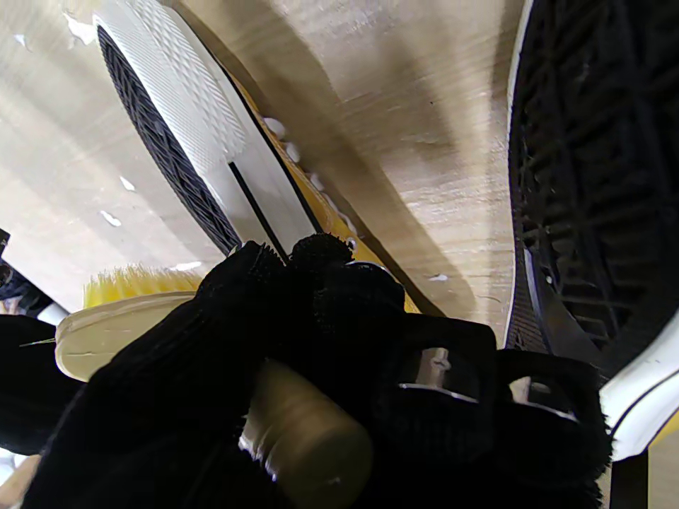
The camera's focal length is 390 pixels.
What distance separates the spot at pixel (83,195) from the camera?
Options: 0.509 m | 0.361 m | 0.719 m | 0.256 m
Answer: 0.361 m
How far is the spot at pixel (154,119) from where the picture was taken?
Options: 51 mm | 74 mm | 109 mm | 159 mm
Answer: 159 mm
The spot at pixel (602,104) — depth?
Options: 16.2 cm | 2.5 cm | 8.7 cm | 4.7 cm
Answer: 8.7 cm
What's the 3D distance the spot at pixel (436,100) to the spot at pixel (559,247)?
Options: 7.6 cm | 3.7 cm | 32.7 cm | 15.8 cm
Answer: 7.6 cm
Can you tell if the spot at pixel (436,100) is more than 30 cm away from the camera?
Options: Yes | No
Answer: No
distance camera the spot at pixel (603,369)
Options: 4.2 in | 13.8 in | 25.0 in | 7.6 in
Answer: 4.2 in
